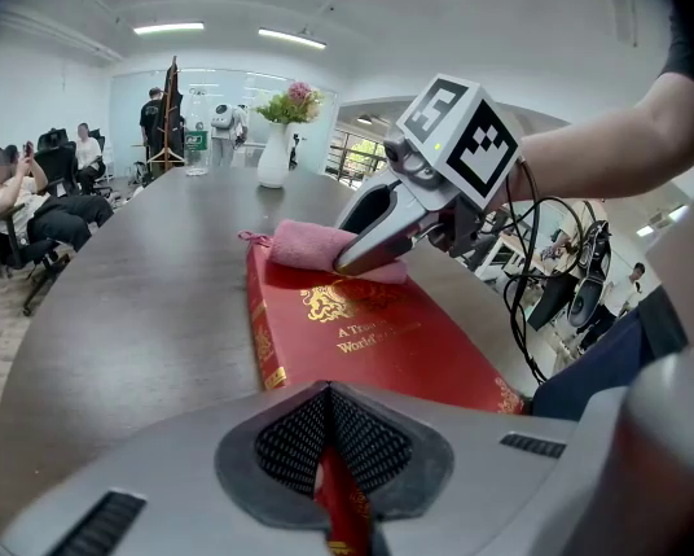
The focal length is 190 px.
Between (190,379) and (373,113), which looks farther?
(373,113)

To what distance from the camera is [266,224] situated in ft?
1.171

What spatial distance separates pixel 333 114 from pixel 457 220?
18.726ft

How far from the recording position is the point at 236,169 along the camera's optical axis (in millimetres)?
754

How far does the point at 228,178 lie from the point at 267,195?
25.1 cm

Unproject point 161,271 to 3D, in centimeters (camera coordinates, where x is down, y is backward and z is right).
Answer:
(-1.0, -18.6, -23.3)

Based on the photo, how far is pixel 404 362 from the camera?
0.136 meters

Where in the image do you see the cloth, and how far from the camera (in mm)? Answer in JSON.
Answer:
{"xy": [308, 245], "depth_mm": 174}

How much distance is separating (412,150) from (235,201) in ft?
1.420

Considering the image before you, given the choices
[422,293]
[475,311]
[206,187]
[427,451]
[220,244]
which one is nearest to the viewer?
[427,451]

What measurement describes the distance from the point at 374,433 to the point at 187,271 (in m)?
0.260

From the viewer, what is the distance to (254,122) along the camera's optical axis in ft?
10.315

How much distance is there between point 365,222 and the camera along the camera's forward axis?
0.715 feet

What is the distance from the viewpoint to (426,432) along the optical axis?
5.8 cm

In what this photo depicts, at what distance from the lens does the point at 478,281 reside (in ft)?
1.394

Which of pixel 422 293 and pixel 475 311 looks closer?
pixel 422 293

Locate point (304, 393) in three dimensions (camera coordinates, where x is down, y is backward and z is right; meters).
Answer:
(0.060, -0.091, -0.021)

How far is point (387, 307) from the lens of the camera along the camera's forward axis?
0.593 feet
